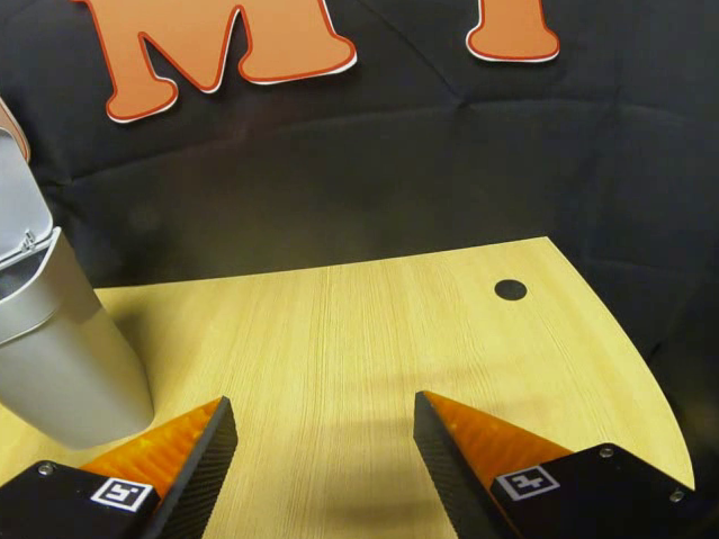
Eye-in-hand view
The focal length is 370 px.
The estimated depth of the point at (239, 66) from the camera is 37.1 centimeters.
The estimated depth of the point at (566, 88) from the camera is 41.6 centimeters.
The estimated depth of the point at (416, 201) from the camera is 55.0 centimeters.
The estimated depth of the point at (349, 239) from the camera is 59.7 centimeters.
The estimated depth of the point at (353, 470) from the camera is 35.1 centimeters.
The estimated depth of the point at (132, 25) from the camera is 29.8 centimeters.
